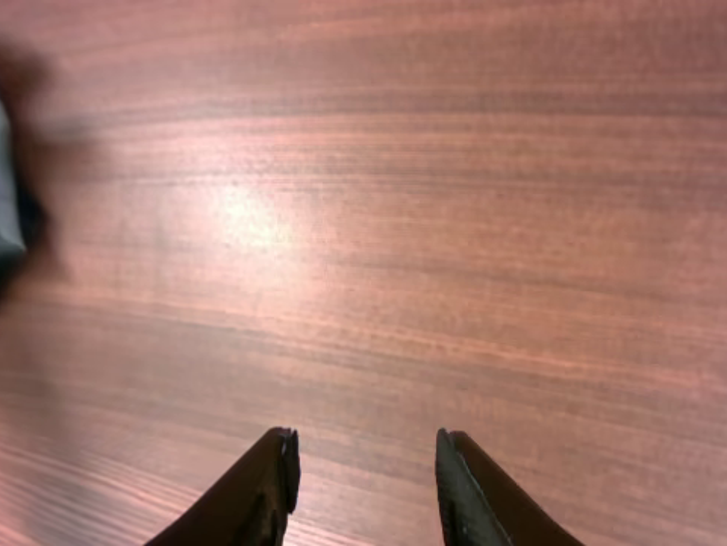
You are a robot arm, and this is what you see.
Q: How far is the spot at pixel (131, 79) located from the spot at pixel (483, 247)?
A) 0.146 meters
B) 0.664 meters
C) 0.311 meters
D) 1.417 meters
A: C
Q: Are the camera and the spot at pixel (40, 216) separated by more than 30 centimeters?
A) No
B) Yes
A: B
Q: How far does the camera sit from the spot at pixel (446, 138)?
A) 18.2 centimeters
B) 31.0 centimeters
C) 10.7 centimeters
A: B
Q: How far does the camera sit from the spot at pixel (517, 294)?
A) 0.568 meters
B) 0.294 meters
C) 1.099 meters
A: B
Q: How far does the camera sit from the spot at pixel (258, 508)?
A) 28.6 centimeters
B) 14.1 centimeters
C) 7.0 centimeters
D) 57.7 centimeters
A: C
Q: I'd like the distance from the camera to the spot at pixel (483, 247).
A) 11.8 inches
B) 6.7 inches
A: A
